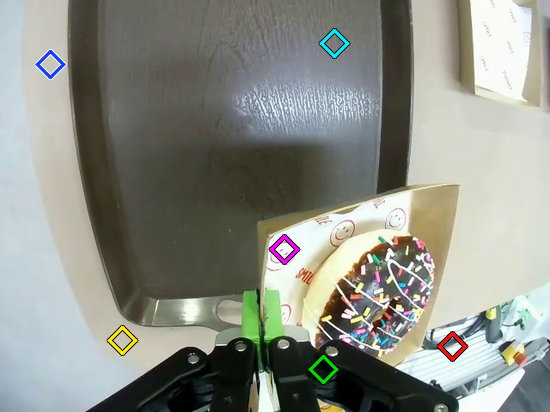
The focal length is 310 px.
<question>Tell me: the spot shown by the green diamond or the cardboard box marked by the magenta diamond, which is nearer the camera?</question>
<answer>The spot shown by the green diamond sits closer.</answer>
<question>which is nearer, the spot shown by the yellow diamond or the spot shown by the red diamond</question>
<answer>The spot shown by the yellow diamond, I think.</answer>
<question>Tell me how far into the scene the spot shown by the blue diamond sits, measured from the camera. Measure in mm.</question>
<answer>It's about 206 millimetres away.</answer>
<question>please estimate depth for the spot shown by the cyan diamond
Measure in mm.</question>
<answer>238 millimetres.</answer>
